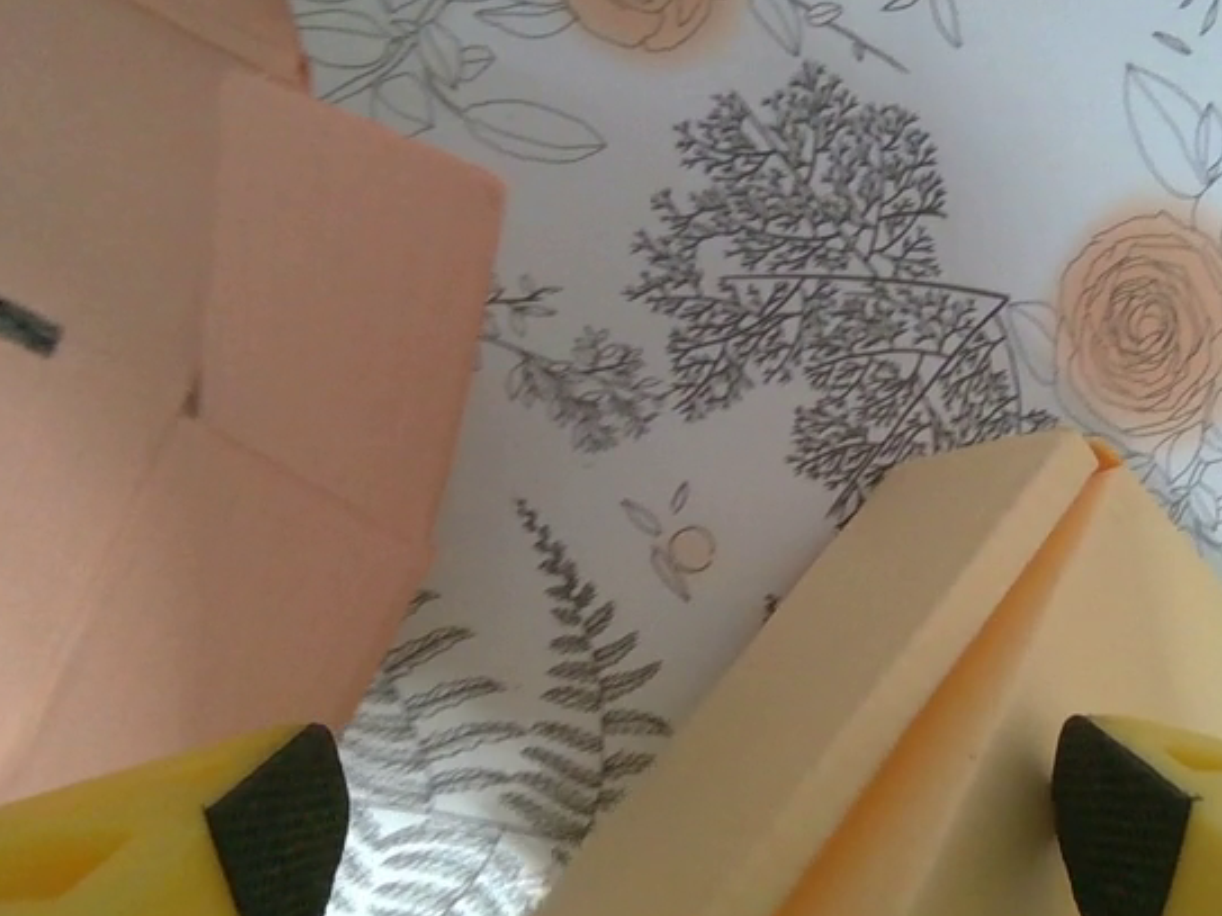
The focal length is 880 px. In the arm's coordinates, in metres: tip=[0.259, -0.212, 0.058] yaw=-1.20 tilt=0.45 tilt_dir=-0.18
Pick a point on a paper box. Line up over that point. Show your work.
Paper box: pixel (221, 284)
Where the gripper would land: (619, 640)
Error right in the picture ≈ -0.050 m
Error up in the picture ≈ 0.054 m
Picture right, in the arm's axes = (cos(yaw), sin(yaw)) = (cos(-1.20), sin(-1.20)) = (0.362, -0.932)
Picture up, in the arm's axes = (-sin(yaw), cos(yaw)) = (0.932, 0.362)
Move = error right × picture right + error up × picture up = -0.050 × (0.362, -0.932) + 0.054 × (0.932, 0.362) = (0.032, 0.066) m
New position = tip + move = (0.259, -0.212) + (0.032, 0.066) = (0.291, -0.146) m
Distance to move = √(0.032² + 0.066²) = 0.073 m
Already lined up (within 0.02 m)? 0.073 ≥ 0.02, so no
